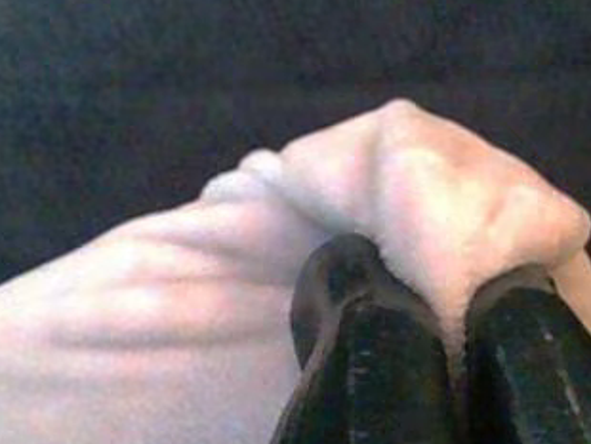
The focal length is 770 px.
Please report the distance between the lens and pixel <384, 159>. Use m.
0.105 m, roughly.

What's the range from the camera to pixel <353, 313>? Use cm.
Its depth is about 7.2 cm.

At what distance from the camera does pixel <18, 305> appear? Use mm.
Depth: 124 mm.

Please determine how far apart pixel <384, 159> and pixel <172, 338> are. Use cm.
~4.0 cm

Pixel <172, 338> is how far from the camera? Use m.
I'd say 0.113 m.

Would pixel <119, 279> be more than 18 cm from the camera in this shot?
no

